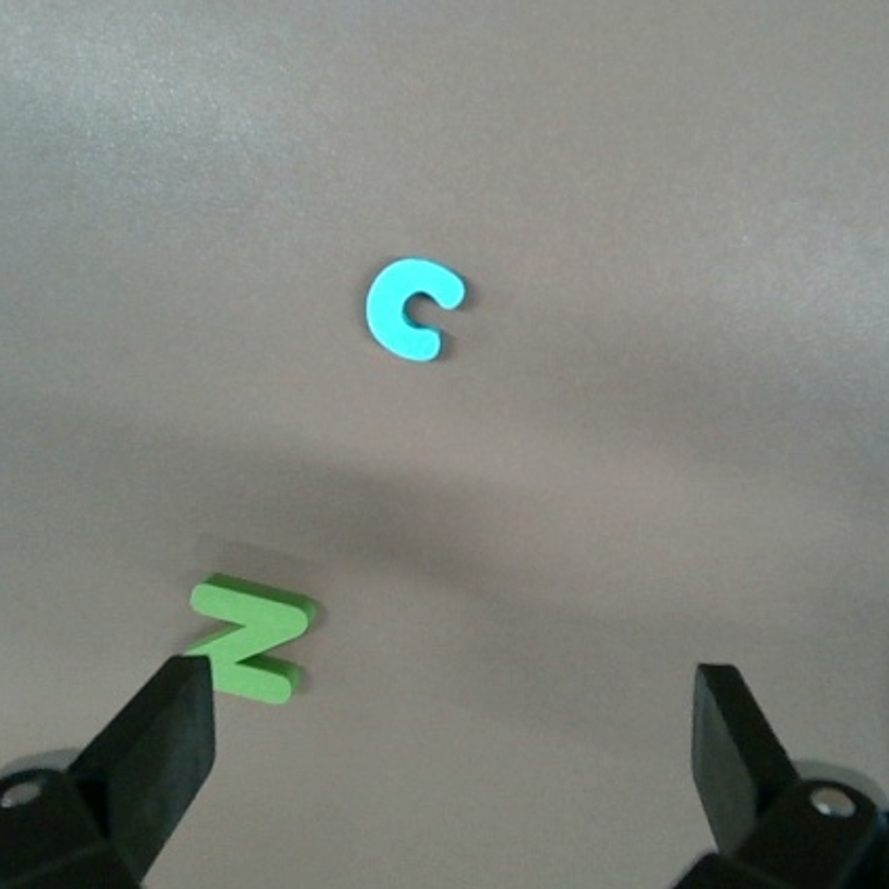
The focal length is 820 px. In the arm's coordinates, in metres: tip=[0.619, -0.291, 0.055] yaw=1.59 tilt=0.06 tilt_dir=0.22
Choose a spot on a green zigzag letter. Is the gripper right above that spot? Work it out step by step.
Green zigzag letter: pixel (253, 637)
Going straight down, the gripper lands at: (465, 588)
Offset right in the image ≈ -0.056 m
Offset up in the image ≈ -0.010 m
Image right, in the arm's axes = (cos(yaw), sin(yaw)) = (cos(1.59), sin(1.59)) = (-0.019, 1.000)
Image up, in the arm's axes = (-sin(yaw), cos(yaw)) = (-1.000, -0.019)
Move = offset right × image right + offset up × image up = -0.056 × (-0.019, 1.000) + (-0.010) × (-1.000, -0.019) = (0.011, -0.056) m
Target = tip + move = (0.619, -0.291) + (0.011, -0.056) = (0.630, -0.347) m
Distance to move = √(0.011² + (-0.056)²) = 0.057 m
Lined up (within 0.02 m)? 0.057 ≥ 0.02, so no
